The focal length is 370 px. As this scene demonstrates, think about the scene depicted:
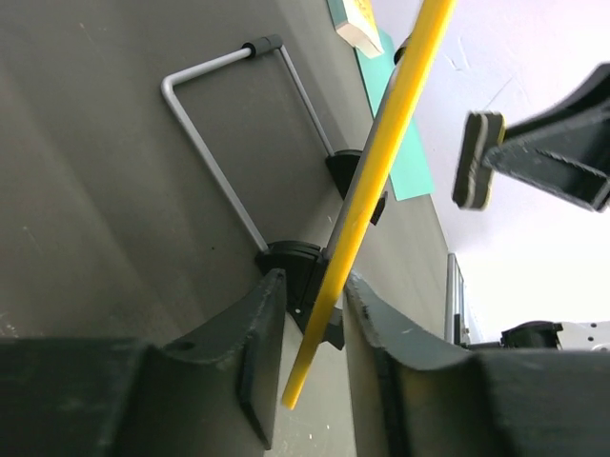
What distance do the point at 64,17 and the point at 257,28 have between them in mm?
160

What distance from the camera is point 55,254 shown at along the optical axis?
11.3 cm

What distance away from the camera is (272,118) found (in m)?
0.256

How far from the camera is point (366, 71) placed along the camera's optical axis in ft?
1.707

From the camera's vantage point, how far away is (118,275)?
13.0 centimetres

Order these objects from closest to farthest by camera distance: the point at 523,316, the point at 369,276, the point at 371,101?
the point at 369,276 → the point at 371,101 → the point at 523,316

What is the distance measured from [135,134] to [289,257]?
9.3 cm

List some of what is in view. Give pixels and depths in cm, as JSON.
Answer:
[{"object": "eraser", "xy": [472, 160], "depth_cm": 26.8}]

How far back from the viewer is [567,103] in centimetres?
28.9

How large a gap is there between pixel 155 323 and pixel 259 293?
1.90 inches

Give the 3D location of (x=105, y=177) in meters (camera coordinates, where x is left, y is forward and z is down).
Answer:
(0.074, 0.134, -0.019)

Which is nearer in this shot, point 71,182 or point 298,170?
point 71,182

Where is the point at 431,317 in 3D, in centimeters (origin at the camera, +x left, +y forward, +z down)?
(-17.1, 52.4, 12.5)

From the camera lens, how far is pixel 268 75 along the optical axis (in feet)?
0.870

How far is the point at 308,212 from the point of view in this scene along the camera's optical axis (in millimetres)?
269

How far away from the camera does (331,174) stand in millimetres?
324

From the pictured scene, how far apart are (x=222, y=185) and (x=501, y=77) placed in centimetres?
69.0

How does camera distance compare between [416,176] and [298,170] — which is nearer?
[298,170]
